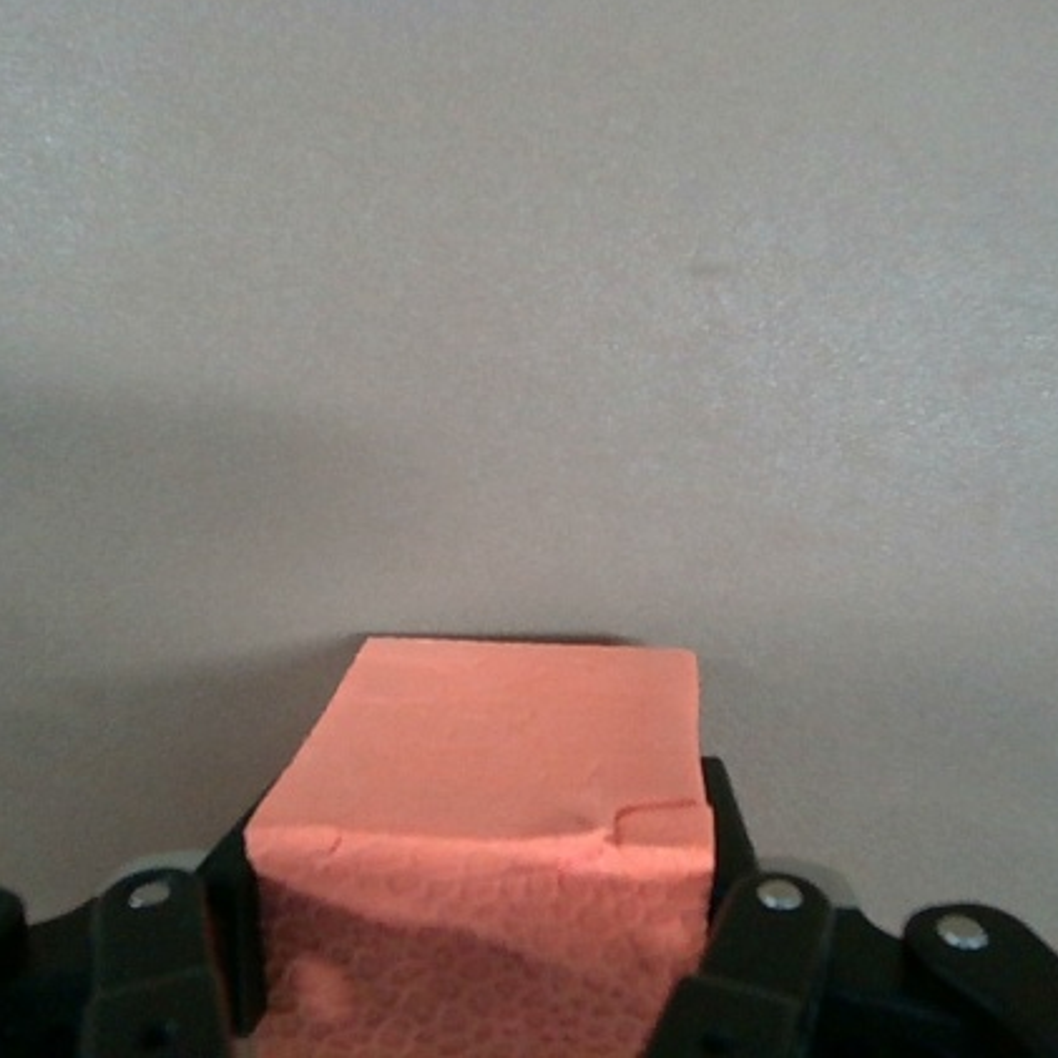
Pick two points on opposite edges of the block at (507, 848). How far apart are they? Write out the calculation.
True size ≈ 5.8 cm
Edges: (247, 848), (712, 848)
Size in the image = 712 - 247 = 465 px
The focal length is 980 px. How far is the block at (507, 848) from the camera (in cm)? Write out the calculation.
Depth = focal length × true size / size in the image = 980 × 5.8 / 465 = 12.2 cm
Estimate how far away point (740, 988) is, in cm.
9.1
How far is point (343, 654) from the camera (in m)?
0.179
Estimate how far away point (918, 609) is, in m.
0.193
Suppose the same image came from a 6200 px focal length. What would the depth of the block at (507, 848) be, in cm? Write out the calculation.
Depth = focal length × true size / size in the image = 6200 × 5.8 / 465 = 77.3 cm
